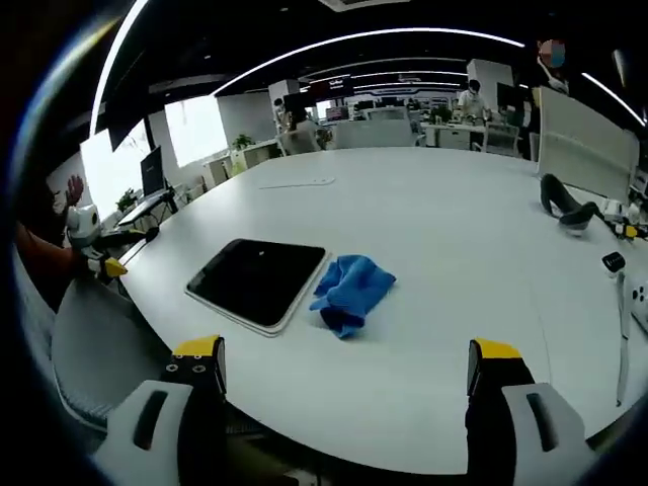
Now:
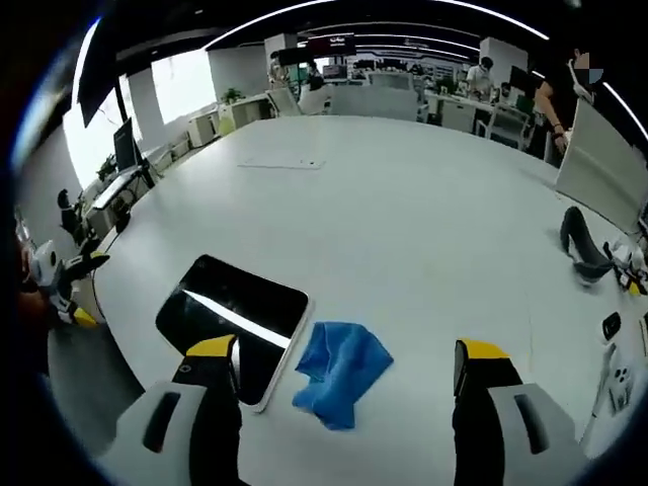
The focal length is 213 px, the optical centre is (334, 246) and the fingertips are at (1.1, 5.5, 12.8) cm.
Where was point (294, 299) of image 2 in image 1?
[312, 255]
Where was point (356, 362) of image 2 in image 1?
[365, 280]
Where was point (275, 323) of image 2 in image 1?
[295, 272]
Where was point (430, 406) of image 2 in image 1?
[437, 321]
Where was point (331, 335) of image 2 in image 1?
[343, 262]
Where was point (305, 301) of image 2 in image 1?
[322, 253]
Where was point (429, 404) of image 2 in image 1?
[436, 319]
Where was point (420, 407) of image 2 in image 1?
[427, 322]
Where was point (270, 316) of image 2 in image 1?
[291, 268]
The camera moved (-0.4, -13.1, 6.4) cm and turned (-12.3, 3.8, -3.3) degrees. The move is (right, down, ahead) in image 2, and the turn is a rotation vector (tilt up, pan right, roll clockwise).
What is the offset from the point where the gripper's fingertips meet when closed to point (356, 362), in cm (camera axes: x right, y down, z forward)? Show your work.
Same point in image 1: (365, 280)
Lens distortion: too large to triangulate
Depth ≈ 18.9 cm
Right of the camera ≈ 2.2 cm
Down from the camera ≈ 11.6 cm
Offset = (right, down, depth) − fingertips = (2.2, 11.6, 18.9) − (1.1, 5.5, 12.8) = (1.1, 6.1, 6.1) cm
Between the fingers? no
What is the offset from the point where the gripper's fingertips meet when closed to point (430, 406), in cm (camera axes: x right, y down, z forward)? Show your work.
Same point in image 1: (437, 321)
Lens distortion: too large to triangulate
Depth ≈ 15.9 cm
Right of the camera ≈ 10.0 cm
Down from the camera ≈ 16.7 cm
Offset = (right, down, depth) − fingertips = (10.0, 16.7, 15.9) − (1.1, 5.5, 12.8) = (8.9, 11.2, 3.1) cm
Between the fingers? no
